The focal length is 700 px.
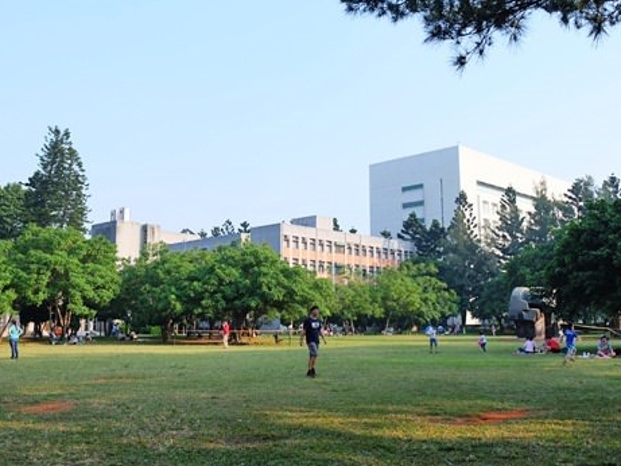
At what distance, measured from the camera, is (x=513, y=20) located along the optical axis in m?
10.1

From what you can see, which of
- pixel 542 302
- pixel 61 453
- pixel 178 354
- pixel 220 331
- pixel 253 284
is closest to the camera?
pixel 61 453

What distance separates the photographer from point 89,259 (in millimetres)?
55814

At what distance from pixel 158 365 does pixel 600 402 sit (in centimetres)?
1470

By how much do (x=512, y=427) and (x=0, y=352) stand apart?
32.9 meters

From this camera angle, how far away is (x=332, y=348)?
38.5 metres

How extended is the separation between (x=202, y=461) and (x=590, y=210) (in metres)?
26.8

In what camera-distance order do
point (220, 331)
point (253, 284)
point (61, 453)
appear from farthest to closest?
point (220, 331) → point (253, 284) → point (61, 453)

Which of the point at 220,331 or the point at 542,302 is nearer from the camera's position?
the point at 542,302

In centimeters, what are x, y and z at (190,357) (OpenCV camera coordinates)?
(-477, 496, 2805)

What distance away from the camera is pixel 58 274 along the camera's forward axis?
51706 millimetres

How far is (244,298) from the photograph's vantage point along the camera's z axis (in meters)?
47.2

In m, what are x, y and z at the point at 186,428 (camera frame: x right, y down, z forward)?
(-1.62, 2.56, 9.21)

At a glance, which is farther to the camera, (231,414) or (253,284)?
(253,284)

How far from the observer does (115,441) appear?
8329 mm

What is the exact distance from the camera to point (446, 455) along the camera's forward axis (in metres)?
7.33

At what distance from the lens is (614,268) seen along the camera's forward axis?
89.3ft

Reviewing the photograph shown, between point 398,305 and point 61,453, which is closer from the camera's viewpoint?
point 61,453

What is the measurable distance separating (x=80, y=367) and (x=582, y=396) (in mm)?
15545

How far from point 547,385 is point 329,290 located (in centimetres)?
4198

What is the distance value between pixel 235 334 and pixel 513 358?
28322 mm

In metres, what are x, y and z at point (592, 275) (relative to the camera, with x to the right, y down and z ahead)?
(11.07, 1.67, 27.65)

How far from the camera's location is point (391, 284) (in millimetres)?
74855
